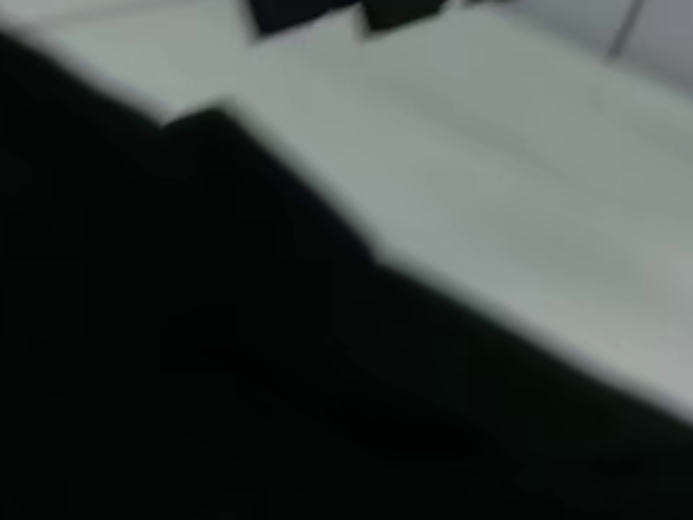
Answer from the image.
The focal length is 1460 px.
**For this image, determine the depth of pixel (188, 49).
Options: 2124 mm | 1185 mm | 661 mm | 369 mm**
661 mm

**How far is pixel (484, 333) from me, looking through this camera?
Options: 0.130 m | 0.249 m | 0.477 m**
0.477 m

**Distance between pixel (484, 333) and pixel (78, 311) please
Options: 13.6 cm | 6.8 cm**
13.6 cm

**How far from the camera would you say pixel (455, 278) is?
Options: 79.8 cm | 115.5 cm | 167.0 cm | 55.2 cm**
55.2 cm

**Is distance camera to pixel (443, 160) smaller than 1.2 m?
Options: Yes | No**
Yes

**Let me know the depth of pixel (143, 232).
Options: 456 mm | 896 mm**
456 mm

